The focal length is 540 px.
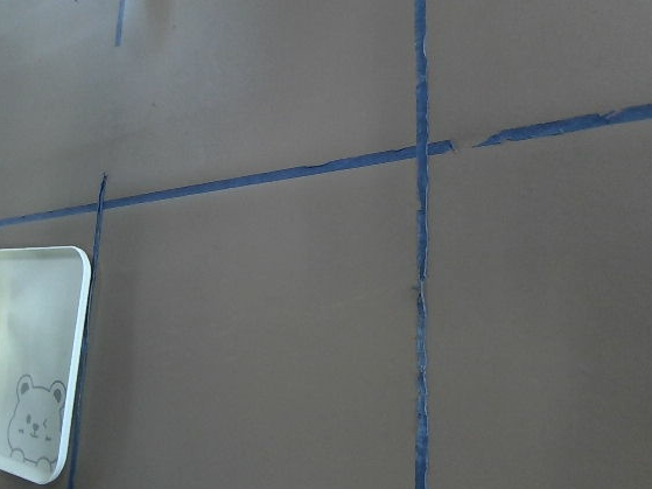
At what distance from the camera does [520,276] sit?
1.230 ft

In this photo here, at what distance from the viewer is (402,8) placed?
0.463m

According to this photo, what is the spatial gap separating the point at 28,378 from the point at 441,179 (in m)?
0.546

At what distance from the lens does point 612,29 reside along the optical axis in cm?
37.3

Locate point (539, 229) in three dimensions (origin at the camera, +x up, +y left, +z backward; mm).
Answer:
(10, -147, -374)

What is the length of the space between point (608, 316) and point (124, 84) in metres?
0.574

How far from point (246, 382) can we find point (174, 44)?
38.9 centimetres

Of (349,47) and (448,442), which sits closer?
(448,442)

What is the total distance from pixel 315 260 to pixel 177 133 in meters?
0.236

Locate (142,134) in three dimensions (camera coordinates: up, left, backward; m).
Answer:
(0.126, 0.210, -0.615)

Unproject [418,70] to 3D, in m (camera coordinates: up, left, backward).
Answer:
(0.142, -0.075, -0.445)

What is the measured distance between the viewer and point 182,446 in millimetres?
503

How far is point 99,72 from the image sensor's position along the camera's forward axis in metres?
0.681

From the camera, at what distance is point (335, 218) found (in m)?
0.460

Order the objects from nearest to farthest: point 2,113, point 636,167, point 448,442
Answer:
point 636,167, point 448,442, point 2,113

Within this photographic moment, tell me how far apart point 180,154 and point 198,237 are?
10.0 cm

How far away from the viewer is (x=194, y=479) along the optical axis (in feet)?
1.607

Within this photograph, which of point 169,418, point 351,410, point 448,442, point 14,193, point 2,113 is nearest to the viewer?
point 448,442

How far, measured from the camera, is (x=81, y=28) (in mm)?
722

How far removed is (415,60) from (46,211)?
1.676 feet

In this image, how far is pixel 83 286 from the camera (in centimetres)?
60.9

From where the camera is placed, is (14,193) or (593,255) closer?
(593,255)
